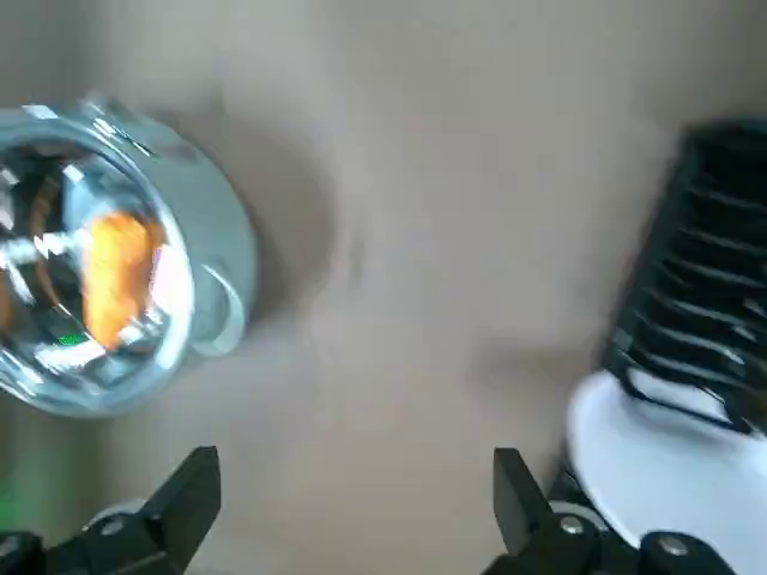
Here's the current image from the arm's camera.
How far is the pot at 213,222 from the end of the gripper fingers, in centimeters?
The pot at 213,222 sits 30.6 cm from the gripper's fingertips.
